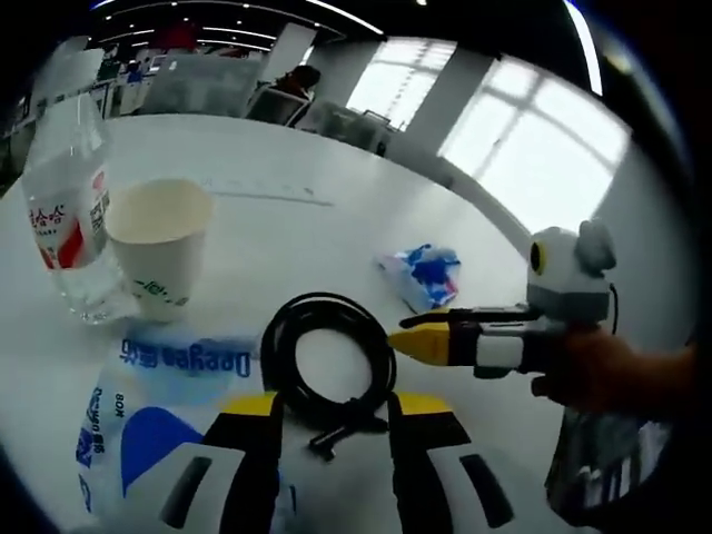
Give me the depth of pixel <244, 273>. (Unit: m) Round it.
0.21 m.

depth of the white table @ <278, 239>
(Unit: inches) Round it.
10 in.

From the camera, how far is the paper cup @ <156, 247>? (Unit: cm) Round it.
9 cm.

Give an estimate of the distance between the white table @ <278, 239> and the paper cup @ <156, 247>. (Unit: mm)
172 mm.

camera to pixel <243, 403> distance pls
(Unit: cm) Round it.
8 cm.

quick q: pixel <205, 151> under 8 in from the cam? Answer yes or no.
No.

